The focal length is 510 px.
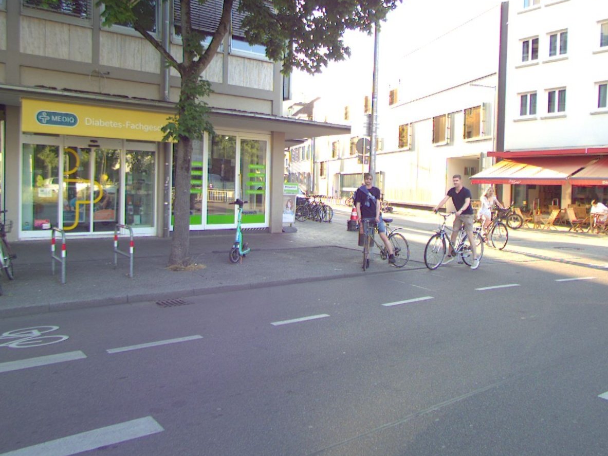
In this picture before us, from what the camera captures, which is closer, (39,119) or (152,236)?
(39,119)

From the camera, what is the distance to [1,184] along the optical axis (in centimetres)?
1099

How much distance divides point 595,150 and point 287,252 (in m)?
18.9

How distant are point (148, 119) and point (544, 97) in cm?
2239

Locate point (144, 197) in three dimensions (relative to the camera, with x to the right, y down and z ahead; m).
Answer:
(-4.43, -0.82, 13.97)

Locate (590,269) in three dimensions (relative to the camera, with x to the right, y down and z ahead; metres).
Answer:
(5.65, 0.77, 10.33)

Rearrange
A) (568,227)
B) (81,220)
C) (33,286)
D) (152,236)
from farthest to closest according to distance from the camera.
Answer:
(568,227) > (81,220) > (152,236) > (33,286)

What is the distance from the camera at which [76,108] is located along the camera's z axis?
10.5 meters

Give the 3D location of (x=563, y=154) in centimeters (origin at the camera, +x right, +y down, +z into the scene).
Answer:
(1286, -351, 2565)

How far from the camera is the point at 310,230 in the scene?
16508 millimetres

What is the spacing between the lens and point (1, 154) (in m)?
10.9

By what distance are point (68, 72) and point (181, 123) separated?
518cm

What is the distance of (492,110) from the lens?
29.4 metres

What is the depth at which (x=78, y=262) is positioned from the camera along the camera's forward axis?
9292mm

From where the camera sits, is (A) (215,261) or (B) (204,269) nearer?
(B) (204,269)

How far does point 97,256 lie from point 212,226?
189 inches

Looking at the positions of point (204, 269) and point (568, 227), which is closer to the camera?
point (204, 269)

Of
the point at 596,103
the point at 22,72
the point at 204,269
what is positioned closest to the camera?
the point at 204,269

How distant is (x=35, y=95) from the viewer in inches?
395

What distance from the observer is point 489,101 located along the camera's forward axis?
29.7 meters

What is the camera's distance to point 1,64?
36.3 feet

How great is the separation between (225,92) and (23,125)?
5.88 metres

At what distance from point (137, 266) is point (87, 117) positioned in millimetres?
3689
